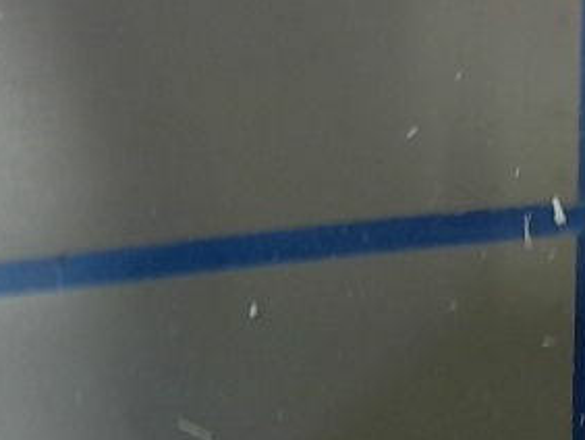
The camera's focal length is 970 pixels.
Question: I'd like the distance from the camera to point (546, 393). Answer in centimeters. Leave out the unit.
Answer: 27.6

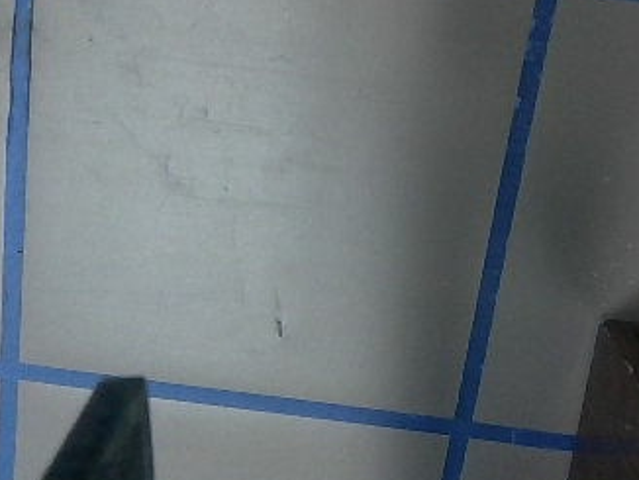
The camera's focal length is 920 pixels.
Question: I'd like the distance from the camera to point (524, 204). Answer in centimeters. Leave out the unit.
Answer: 44.6

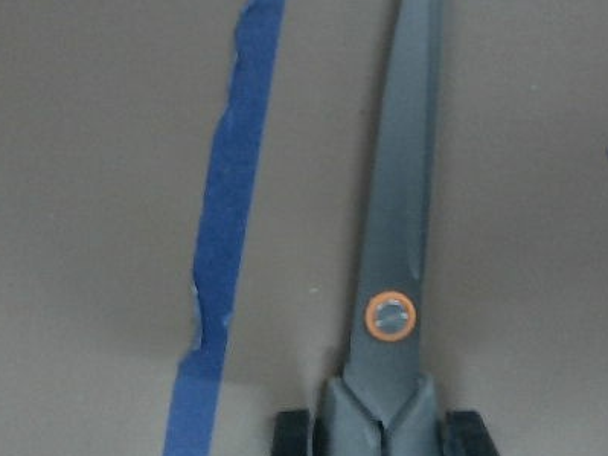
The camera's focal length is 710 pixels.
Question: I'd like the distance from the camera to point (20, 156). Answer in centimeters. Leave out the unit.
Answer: 14.5

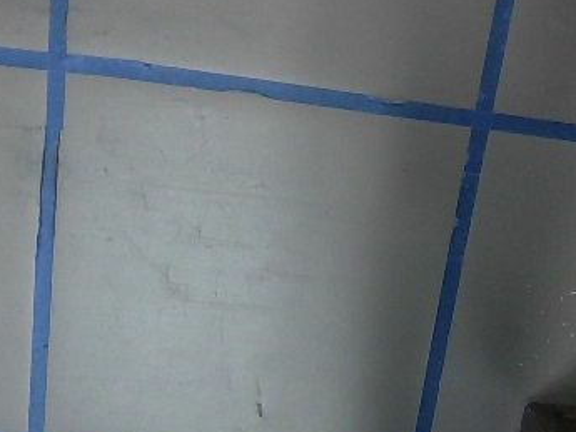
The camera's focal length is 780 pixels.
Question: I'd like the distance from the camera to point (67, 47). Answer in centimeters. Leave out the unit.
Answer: 44.6

